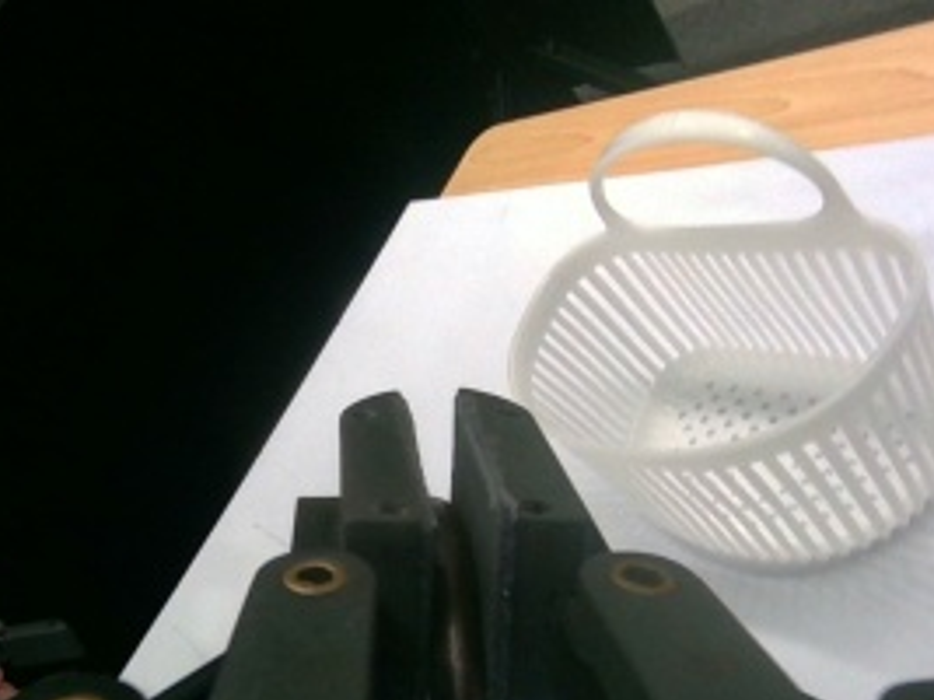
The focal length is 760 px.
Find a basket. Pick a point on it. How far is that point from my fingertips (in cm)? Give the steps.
Where the fingertips would meet: pixel (419, 463), depth: about 11.2 cm
Basket: pixel (757, 386), depth: about 32.6 cm
Ahead = object depth - fingertip depth = 32.6 - 11.2 = 21.4 cm
Right of the fingertips: about 16.3 cm
Down from the fingertips: about -2.0 cm
Total distance = sqrt(ahead^2 + right^2 + down^2) = sqrt(21.4^2 + 16.3^2 + (-2.0)^2) = 27.0 cm
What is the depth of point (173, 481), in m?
1.213
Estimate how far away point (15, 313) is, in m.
1.049
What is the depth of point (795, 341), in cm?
30.1
